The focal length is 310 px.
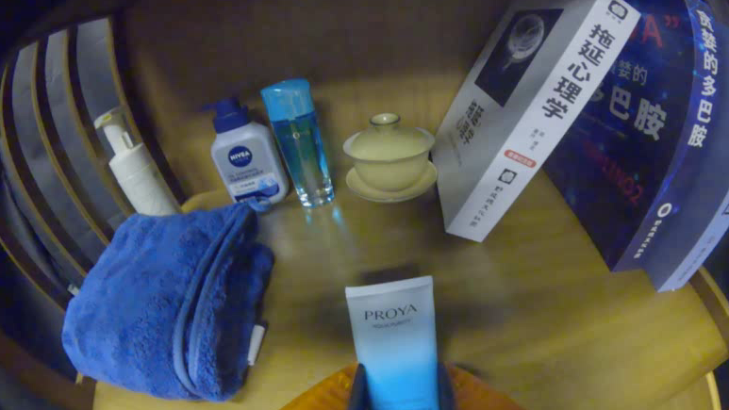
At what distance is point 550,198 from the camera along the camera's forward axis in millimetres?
264

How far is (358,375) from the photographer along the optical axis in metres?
0.118

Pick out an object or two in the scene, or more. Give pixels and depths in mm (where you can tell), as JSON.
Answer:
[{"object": "dark blue pump", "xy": [230, 116], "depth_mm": 258}, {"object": "saucer", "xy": [390, 195], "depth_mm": 277}, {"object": "clear blue bottle", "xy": [300, 142]}, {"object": "white pump bottle", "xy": [135, 171]}]

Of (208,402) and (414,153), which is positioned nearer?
(208,402)

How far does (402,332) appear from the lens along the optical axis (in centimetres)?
12.2

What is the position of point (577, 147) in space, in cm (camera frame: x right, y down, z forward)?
(18.5, -6.8, 22.6)

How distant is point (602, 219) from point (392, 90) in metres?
0.249

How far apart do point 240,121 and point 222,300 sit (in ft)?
0.620

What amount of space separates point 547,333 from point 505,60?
238 millimetres

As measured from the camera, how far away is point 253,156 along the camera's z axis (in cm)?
28.3

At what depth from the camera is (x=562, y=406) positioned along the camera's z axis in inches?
4.15

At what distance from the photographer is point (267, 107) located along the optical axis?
0.785 ft

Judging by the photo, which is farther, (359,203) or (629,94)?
(359,203)

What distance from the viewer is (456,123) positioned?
0.927ft

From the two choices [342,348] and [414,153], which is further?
[414,153]

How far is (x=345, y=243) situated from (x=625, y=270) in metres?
0.232

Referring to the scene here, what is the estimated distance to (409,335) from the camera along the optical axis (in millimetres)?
122

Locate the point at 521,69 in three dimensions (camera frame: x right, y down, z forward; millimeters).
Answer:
(103, -115, 178)
